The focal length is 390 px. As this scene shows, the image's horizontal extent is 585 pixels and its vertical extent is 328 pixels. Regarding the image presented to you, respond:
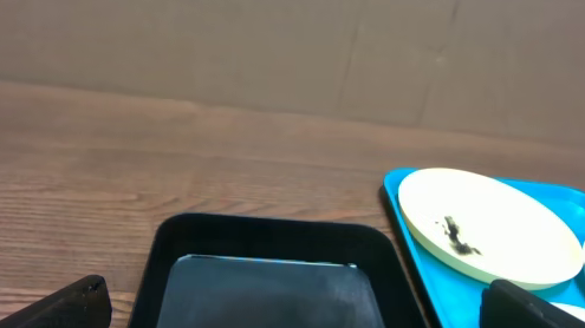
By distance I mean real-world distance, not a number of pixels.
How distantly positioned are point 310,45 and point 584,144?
56.3 cm

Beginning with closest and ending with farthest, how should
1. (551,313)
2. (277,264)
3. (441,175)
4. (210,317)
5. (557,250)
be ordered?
(551,313) < (210,317) < (277,264) < (557,250) < (441,175)

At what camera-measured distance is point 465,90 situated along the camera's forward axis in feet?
2.089

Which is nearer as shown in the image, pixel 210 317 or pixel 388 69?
pixel 210 317

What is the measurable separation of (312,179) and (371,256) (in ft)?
0.490

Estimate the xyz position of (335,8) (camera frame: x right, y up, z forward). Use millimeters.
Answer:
(61, 224, 550)

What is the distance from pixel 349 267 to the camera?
1.100 ft

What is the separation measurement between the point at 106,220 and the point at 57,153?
0.132 meters

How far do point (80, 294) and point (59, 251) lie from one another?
0.875ft

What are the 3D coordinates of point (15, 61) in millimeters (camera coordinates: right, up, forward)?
(-395, 146, 546)

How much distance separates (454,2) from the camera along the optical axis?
56.0 centimetres

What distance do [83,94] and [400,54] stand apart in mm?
478

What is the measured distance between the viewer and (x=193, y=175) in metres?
0.428

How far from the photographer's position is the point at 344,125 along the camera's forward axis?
0.610 m

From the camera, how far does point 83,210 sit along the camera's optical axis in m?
0.352

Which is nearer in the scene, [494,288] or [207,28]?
[494,288]

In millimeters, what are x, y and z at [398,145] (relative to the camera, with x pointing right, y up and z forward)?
(160, 28, 578)

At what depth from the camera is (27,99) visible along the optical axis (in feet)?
1.691

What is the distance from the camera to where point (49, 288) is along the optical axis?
27.7 cm

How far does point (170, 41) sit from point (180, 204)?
285 millimetres

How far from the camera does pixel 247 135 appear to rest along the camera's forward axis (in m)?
0.529

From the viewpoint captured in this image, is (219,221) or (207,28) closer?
(219,221)

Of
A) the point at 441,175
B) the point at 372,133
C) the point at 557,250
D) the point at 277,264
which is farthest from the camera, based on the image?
the point at 372,133
